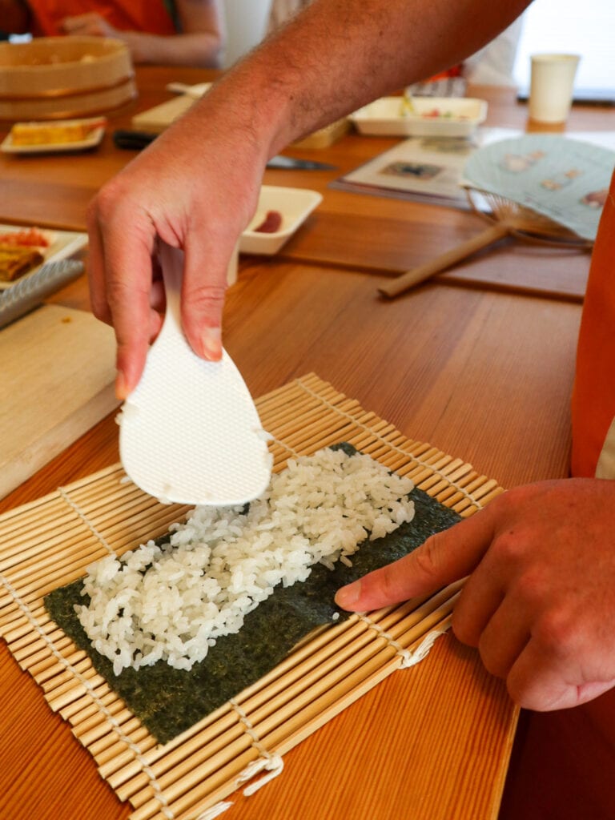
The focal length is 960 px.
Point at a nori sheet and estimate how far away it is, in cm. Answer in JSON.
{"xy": [254, 638], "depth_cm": 44.7}
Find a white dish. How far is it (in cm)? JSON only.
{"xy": [420, 118], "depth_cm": 107.7}
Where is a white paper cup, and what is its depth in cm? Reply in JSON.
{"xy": [552, 86], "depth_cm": 110.0}
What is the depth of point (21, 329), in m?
0.650
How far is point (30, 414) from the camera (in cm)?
56.9
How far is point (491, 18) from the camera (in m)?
0.591
